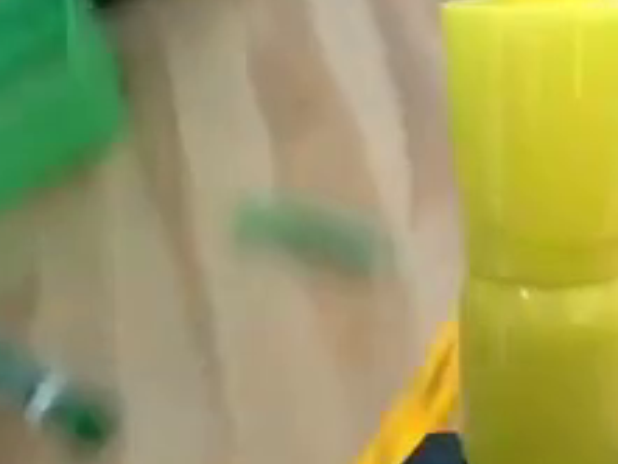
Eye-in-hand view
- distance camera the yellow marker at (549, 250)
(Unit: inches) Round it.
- 3 inches.
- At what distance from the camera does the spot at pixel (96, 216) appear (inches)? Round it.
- 19 inches.
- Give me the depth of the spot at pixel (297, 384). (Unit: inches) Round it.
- 14 inches.
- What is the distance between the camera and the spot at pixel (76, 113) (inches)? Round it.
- 20 inches.
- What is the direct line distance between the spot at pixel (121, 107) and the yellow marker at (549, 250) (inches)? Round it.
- 18 inches.
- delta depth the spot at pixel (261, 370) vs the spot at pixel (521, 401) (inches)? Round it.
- 11 inches.
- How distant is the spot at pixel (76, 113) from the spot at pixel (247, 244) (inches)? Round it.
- 5 inches.
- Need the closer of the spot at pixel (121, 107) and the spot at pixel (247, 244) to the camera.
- The spot at pixel (247, 244).
